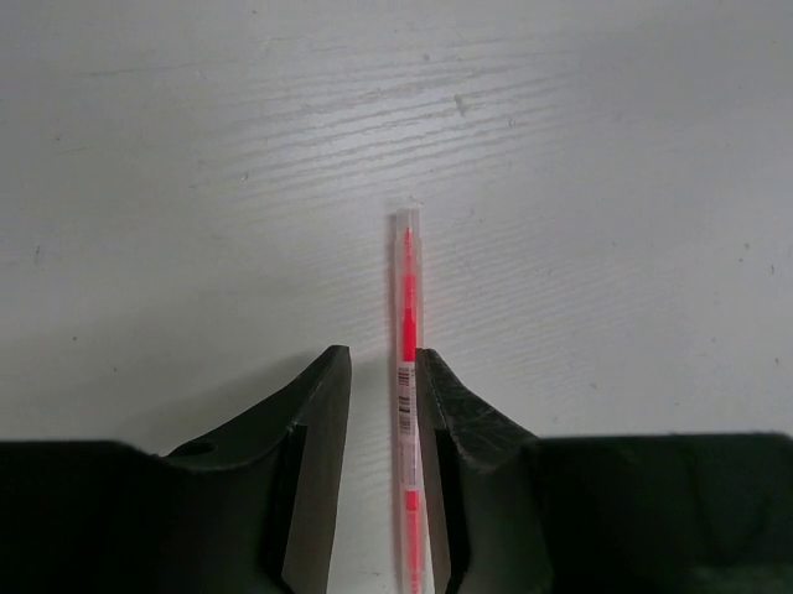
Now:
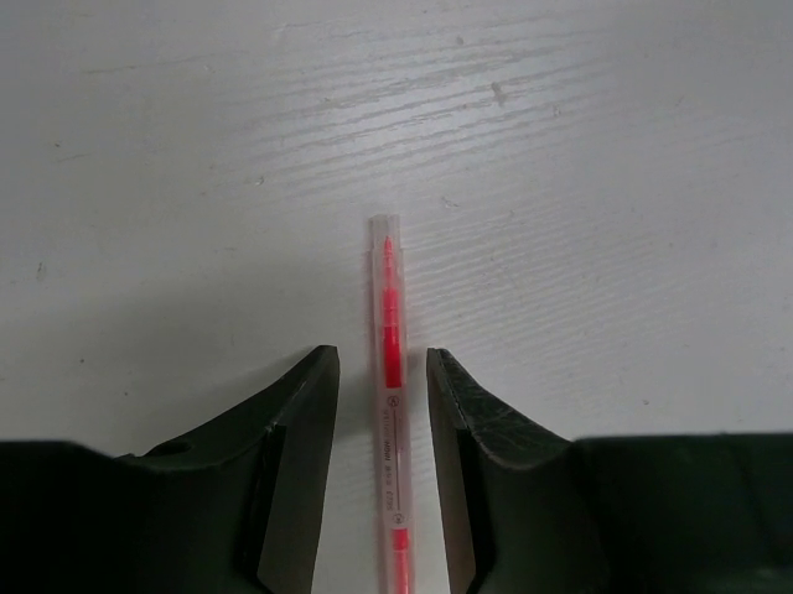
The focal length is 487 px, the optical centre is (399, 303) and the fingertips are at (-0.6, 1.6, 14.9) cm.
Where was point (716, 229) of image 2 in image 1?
[654, 230]
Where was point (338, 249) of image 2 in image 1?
[320, 242]
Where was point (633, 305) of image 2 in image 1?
[581, 296]
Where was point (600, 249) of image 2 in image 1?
[551, 245]
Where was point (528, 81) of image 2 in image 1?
[487, 94]
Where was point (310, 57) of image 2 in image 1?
[292, 67]
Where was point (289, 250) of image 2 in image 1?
[273, 241]
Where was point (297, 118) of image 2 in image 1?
[280, 121]
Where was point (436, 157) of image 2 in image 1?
[404, 160]
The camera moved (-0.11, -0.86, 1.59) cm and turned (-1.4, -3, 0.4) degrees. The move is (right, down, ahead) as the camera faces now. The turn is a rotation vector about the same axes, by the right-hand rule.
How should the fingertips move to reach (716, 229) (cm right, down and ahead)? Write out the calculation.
Match in image 1: (654, 230)
Lens distortion: small
Corrected for the turn = (654, 230) rotated by (1.4, 3, -0.4) degrees = (688, 213)
Shift in x = 688 − 716 = -28 px
Pixels from centre = 688 − 399 = 289 px
Depth = (focal length × move right − pixels from centre × move ahead) ÷ shift = (487 × (-0.11) − 289 × 1.59) ÷ (-28) = (-53.57 − 459.51) ÷ (-28) = -513.08 ÷ (-28) = 18.3 cm
Right of the camera ≈ 12.0 cm
Down from the camera ≈ -2.9 cm
From the fingertips = (right, down, depth) − fingertips = (12.0, -2.9, 18.3) − (-0.6, 1.6, 14.9) = (12.6, -4.5, 3.4) cm
Would closing now pinch that exact spot? no
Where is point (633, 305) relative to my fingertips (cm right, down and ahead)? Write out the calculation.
Match in image 1: (581, 296)
Lens distortion: small
Corrected for the turn = (581, 296) rotated by (1.4, 3, -0.4) degrees = (611, 282)
Shift in y = 282 − 305 = -23 px
Pixels from centre = 282 − 303 = -21 px
Depth = (focal length × move down − pixels from centre × move ahead) ÷ shift = (487 × (-0.86) − (-21) × 1.59) ÷ (-23) = (-418.82 − (-33.39)) ÷ (-23) = -385.43 ÷ (-23) = 16.8 cm
Right of the camera = (x − centre x) × depth ÷ focal length = (633 − 399) × 16.8 ÷ 487 = 8.1 cm
Down from the camera = (y − centre y) × depth ÷ focal length = (305 − 303) × 16.8 ÷ 487 = 0.1 cm
From the fingertips = (right, down, depth) − fingertips = (8.1, 0.1, 16.8) − (-0.6, 1.6, 14.9) = (8.7, -1.5, 1.9) cm
Would closing now pinch that exact spot? no
